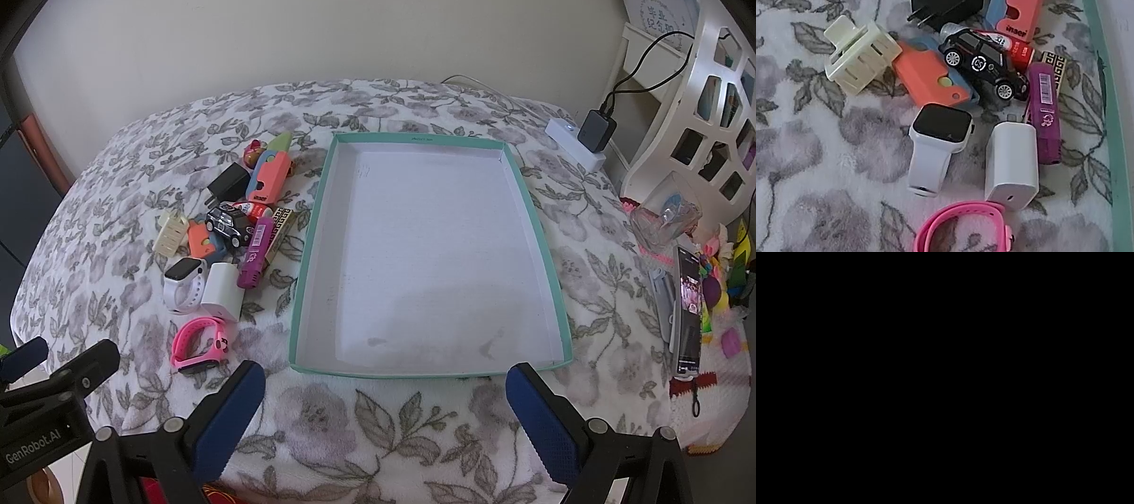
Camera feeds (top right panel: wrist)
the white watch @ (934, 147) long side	5.7cm.
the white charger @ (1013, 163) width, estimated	3.2cm.
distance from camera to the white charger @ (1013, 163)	22.5cm.
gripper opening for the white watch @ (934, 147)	2.7cm.
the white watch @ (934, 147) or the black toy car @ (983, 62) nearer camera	The white watch.
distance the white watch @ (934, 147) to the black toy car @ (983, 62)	8.7cm.
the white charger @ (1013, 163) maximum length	5.7cm.
